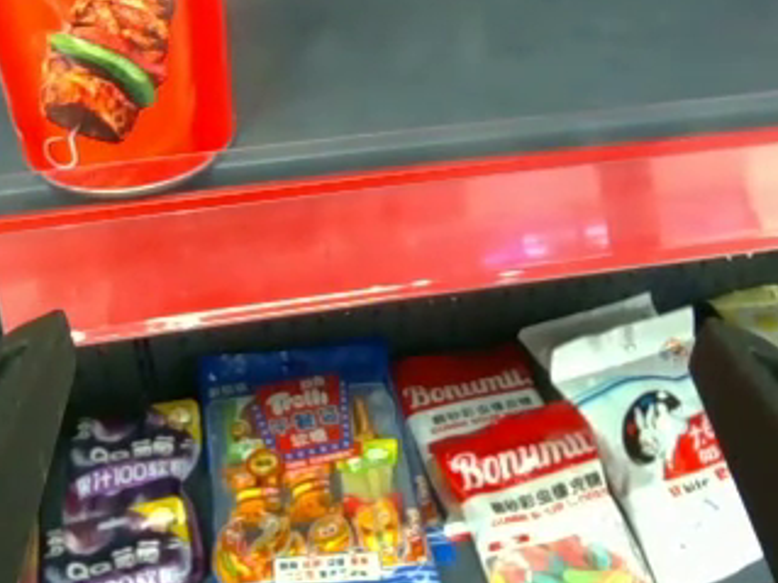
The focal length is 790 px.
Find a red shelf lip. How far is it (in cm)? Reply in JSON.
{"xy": [525, 196], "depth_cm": 23.7}
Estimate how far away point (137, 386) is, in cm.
70.0
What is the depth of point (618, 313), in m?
0.714
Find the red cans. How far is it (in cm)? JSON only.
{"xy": [98, 50], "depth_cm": 19.4}
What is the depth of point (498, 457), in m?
0.617
